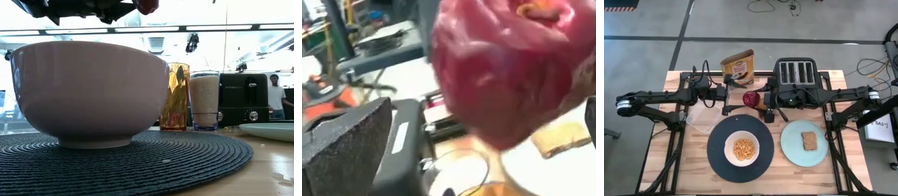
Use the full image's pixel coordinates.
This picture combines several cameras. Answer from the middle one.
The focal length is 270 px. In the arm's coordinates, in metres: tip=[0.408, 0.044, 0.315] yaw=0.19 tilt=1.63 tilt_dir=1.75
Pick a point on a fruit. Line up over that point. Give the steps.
Fruit: pixel (521, 58)
Where the gripper would land: (490, 108)
Error right in the picture ≈ 0.015 m
Error up in the picture ≈ -0.014 m (measured parallel to the ground, though from here the point appears above the landing spot)
Picture right, in the arm's axes = (cos(yaw), sin(yaw)) = (cos(0.19), sin(0.19)) = (0.982, 0.189)
Picture up, in the arm's axes = (-sin(yaw), cos(yaw)) = (-0.189, 0.982)
Move = error right · picture right + error up · picture up = 0.015 · (0.982, 0.189) + (-0.014) · (-0.189, 0.982) = (0.017, -0.011) m
Target = tip + move = (0.408, 0.044) + (0.017, -0.011) = (0.425, 0.033) m
Distance to move = √(0.017² + (-0.011)²) = 0.02025 m
Already lined up (within 0.02 m)? 0.02025 ≥ 0.02, so no
